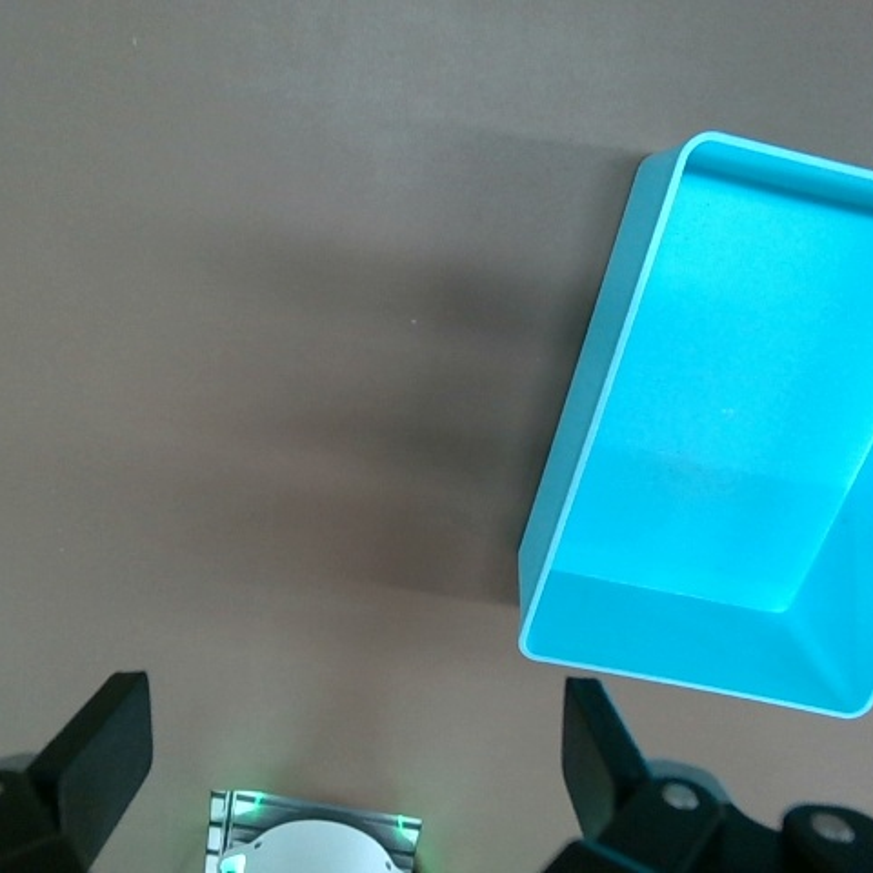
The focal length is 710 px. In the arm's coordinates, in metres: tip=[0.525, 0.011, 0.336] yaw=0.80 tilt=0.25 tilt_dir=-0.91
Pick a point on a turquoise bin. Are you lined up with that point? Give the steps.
Turquoise bin: pixel (759, 508)
Spot straight below the gripper: (406, 352)
Offset right in the picture ≈ 0.259 m
Offset up in the picture ≈ -0.118 m
Picture right, in the arm's axes = (cos(yaw), sin(yaw)) = (cos(0.80), sin(0.80)) = (0.697, 0.717)
Picture up, in the arm's axes = (-sin(yaw), cos(yaw)) = (-0.717, 0.697)
Move = offset right × picture right + offset up × picture up = 0.259 × (0.697, 0.717) + (-0.118) × (-0.717, 0.697) = (0.265, 0.103) m
New position = tip + move = (0.525, 0.011) + (0.265, 0.103) = (0.790, 0.114) m
Distance to move = √(0.265² + 0.103²) = 0.284 m
Lined up (within 0.02 m)? 0.284 ≥ 0.02, so no
